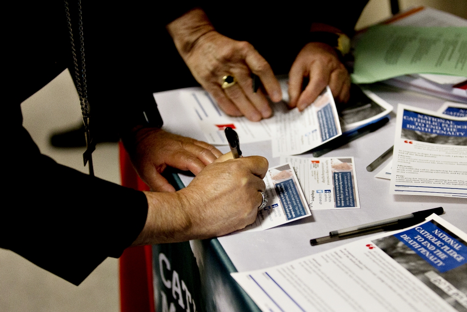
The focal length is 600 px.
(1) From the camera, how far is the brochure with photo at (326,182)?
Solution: Approx. 0.661 meters
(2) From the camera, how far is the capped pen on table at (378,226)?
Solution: Approx. 0.595 meters
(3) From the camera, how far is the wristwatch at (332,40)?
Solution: Approx. 0.866 meters
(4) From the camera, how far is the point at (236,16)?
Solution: Approx. 0.908 meters
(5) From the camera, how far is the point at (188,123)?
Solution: Approx. 0.785 meters
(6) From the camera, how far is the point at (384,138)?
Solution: Approx. 0.736 meters
